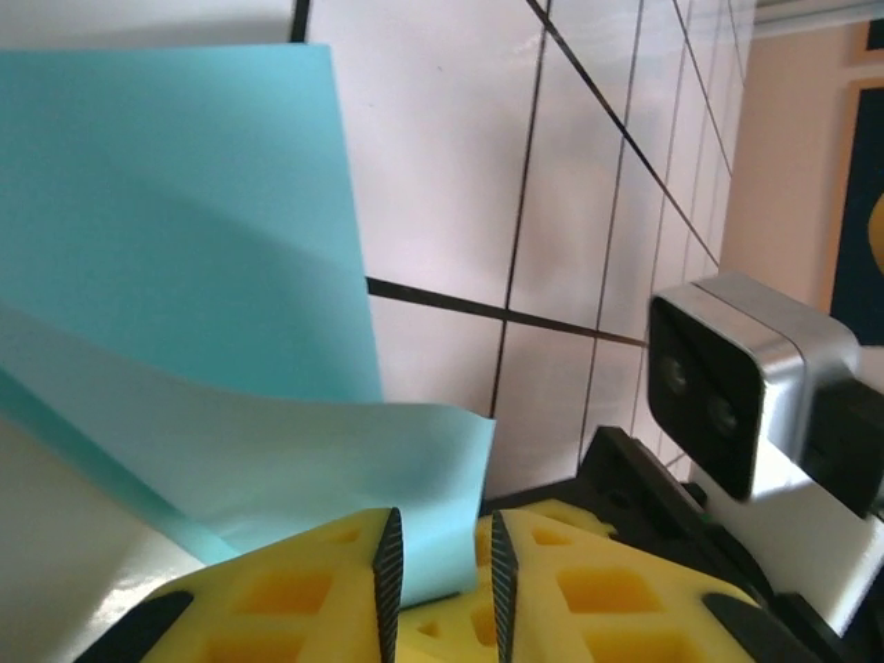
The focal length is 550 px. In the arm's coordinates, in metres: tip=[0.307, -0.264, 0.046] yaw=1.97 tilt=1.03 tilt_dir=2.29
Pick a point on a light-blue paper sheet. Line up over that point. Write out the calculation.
Light-blue paper sheet: at (188, 344)
Going straight down, the gripper lands at: (307, 485)
Gap right in the picture ~ -0.022 m
Gap up in the picture ~ 0.033 m
Picture right, in the arm's axes = (cos(yaw), sin(yaw)) = (cos(1.97), sin(1.97)) = (-0.389, 0.921)
Picture up, in the arm's axes = (-sin(yaw), cos(yaw)) = (-0.921, -0.389)
Move = gap right * picture right + gap up * picture up = -0.022 * (-0.389, 0.921) + 0.033 * (-0.921, -0.389) = (-0.022, -0.033) m
New position = tip + move = (0.307, -0.264) + (-0.022, -0.033) = (0.285, -0.297) m
Length of the move = sqrt((-0.022)**2 + (-0.033)**2) = 0.040 m
Lined up before moving (within 0.02 m)? 0.040 >= 0.02, so no
